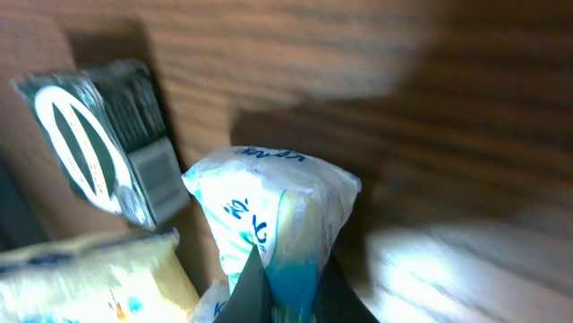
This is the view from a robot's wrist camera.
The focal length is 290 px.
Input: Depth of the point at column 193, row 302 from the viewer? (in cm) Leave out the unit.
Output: 16.2
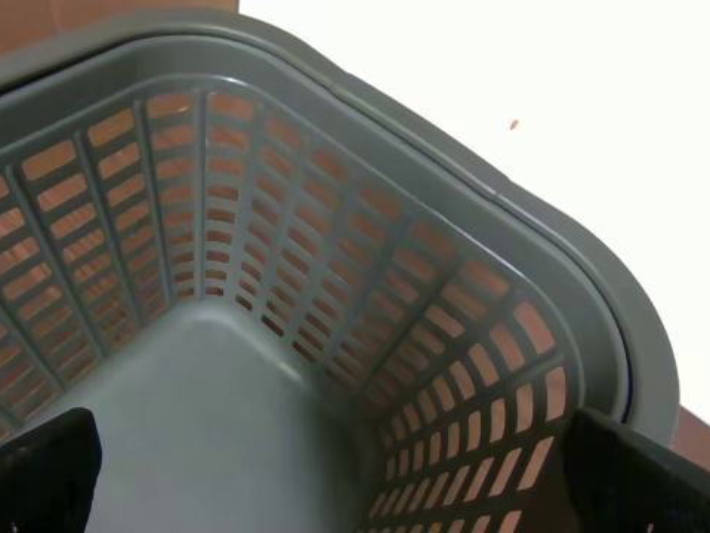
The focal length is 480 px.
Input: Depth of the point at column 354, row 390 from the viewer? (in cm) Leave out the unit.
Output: 36.6
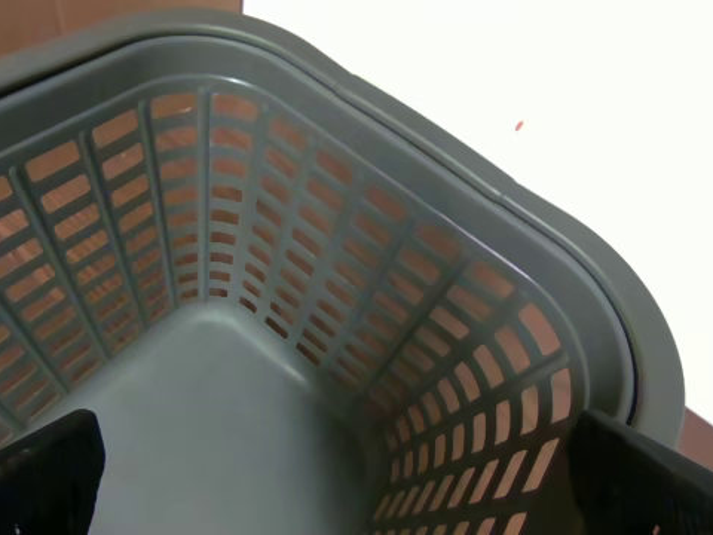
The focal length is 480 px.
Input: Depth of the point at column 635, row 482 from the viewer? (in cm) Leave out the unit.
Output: 7.5
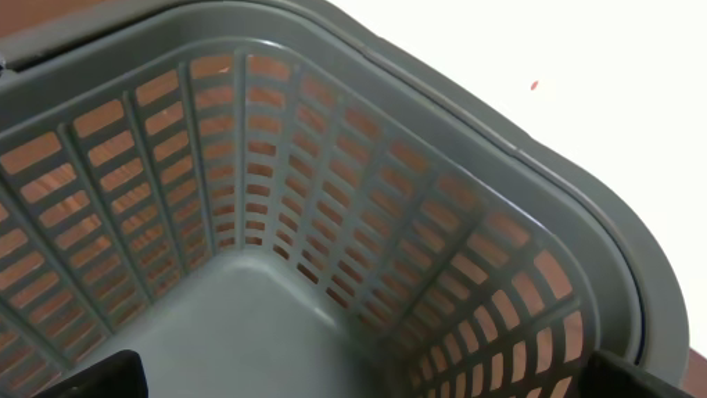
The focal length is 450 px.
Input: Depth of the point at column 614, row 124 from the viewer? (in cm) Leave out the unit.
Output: 43.8
